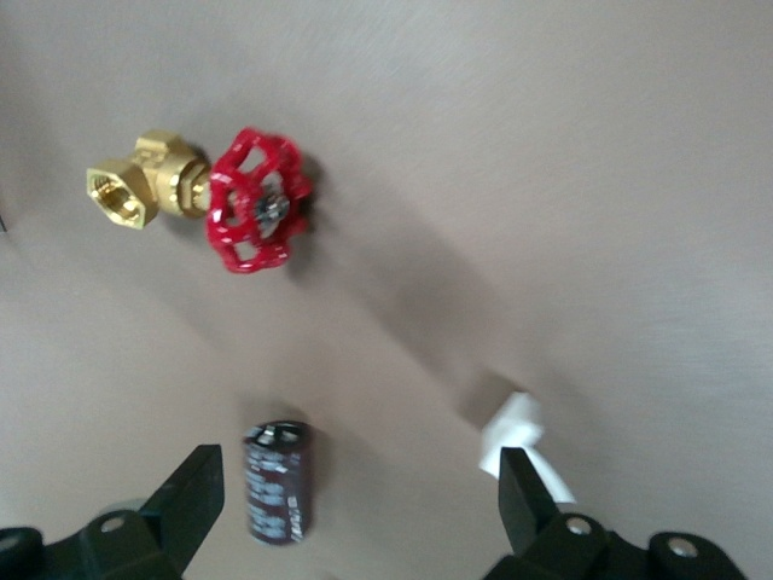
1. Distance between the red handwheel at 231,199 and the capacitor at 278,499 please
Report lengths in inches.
approximately 5.0 inches
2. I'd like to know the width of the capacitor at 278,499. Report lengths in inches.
approximately 1.1 inches
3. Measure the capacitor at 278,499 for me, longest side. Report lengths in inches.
approximately 2.0 inches
